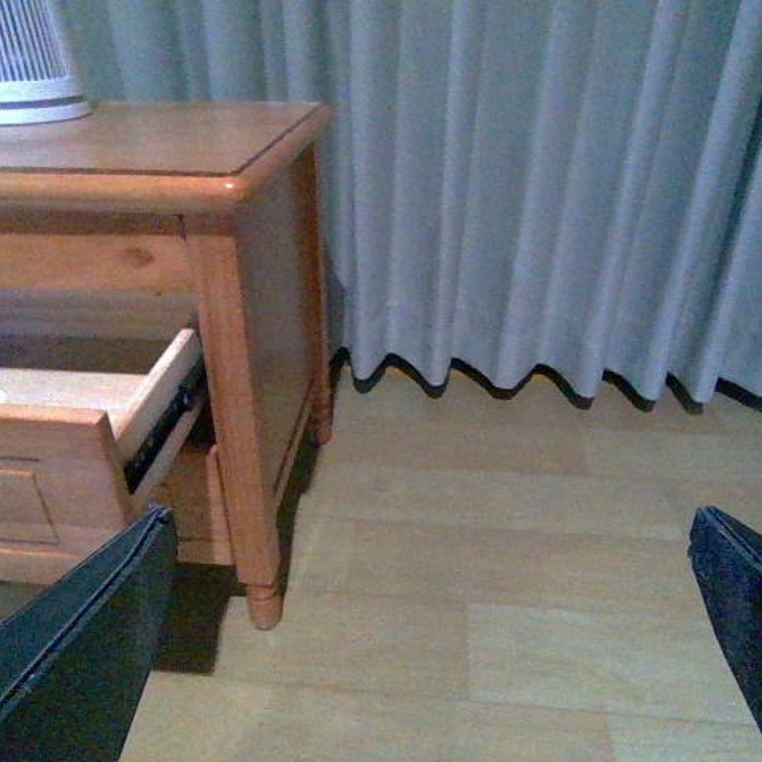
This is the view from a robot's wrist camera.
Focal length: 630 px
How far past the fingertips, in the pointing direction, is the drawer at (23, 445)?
0.233 meters
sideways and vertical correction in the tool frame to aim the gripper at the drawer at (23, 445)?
0.222 meters to the left, 0.149 meters down
